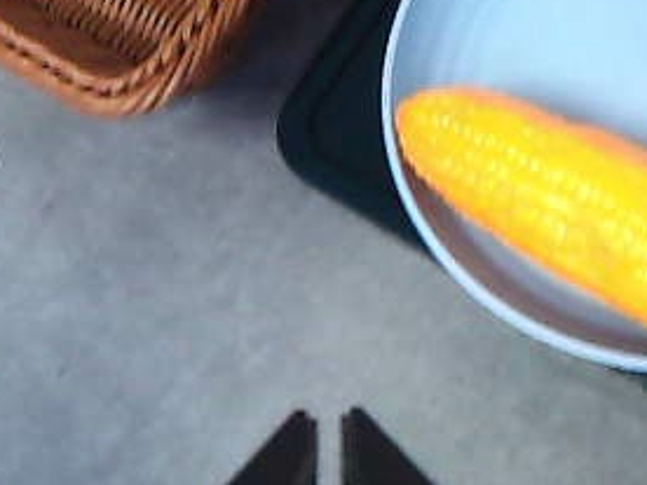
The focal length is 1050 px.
Query: Work out how far point 331,172 is from the camera's viewpoint. Report lengths in centimetres.
Result: 39.1 cm
Query: What's the distance to point 118,308 from the camera position? Report lengths in centimetres.
Result: 40.7 cm
Query: Of point 334,319 and point 104,17, which has the smaller depth?
Result: Point 334,319
